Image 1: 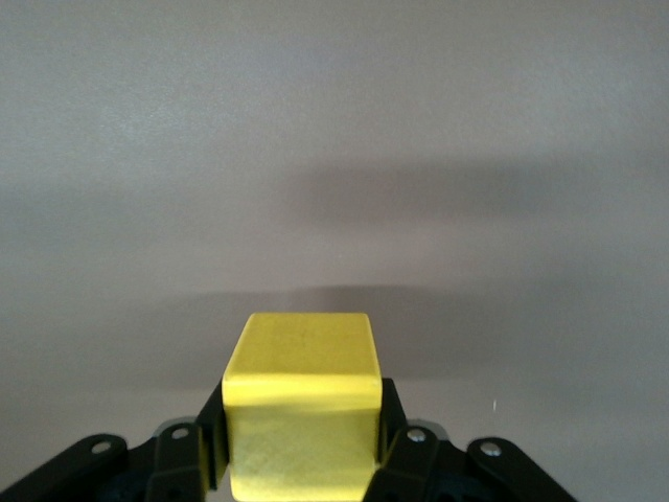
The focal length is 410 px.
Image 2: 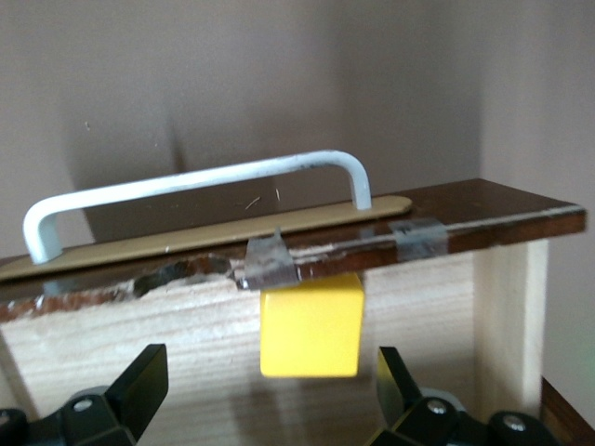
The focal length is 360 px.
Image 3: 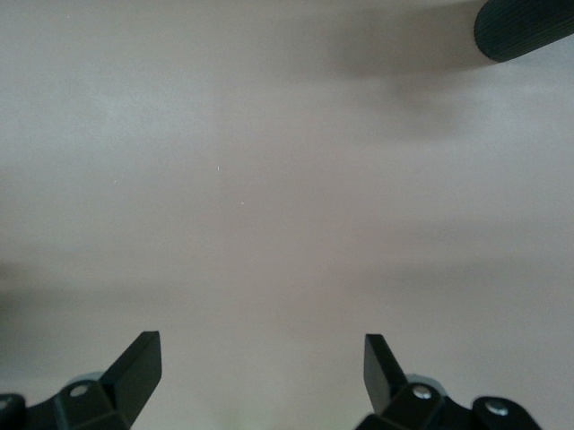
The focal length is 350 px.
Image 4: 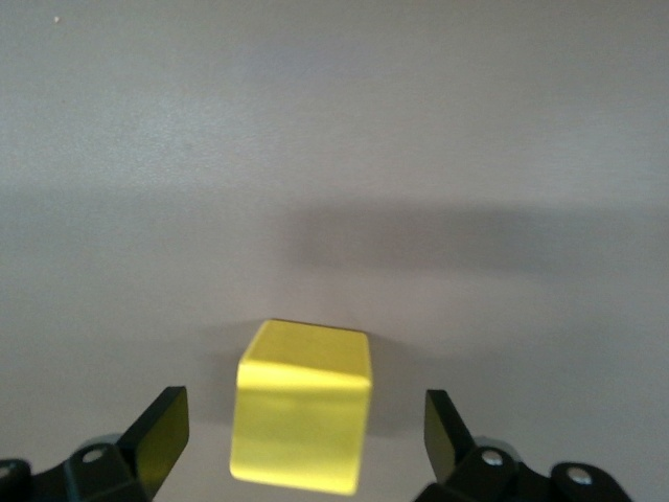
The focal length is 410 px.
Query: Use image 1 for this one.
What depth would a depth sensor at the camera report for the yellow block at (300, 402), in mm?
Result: 124 mm
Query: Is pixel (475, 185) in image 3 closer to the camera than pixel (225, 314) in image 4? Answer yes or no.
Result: No
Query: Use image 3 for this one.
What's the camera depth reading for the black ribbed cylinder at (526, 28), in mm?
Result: 407 mm
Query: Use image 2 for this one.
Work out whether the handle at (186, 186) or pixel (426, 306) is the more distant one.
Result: Pixel (426, 306)
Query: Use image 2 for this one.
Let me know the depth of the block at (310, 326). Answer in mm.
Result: 167 mm
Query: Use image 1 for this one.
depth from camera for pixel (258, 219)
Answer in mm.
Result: 207 mm
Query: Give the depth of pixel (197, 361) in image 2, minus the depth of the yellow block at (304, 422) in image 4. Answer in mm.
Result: 82 mm
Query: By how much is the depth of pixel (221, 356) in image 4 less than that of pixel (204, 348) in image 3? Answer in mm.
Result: 421 mm
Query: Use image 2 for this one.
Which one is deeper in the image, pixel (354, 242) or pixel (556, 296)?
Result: Pixel (556, 296)
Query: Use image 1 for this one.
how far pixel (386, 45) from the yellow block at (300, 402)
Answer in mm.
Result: 160 mm
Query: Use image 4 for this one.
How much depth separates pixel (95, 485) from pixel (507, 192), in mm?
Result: 85 mm
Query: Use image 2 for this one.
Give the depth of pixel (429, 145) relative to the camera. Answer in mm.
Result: 315 mm
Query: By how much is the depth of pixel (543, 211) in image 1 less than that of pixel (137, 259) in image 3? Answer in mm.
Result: 383 mm
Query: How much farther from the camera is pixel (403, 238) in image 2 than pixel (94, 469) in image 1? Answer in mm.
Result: 37 mm
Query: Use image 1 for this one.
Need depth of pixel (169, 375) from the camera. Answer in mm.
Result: 230 mm
